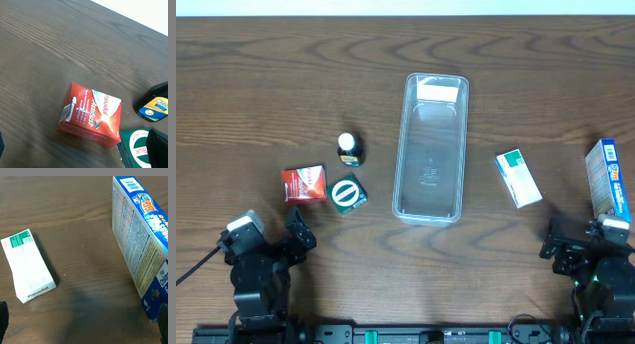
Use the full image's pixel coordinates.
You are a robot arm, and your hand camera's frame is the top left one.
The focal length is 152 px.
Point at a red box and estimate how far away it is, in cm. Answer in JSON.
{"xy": [91, 114], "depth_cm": 21.1}
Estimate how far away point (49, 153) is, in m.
0.20
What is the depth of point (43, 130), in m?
0.21
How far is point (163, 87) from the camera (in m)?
0.23
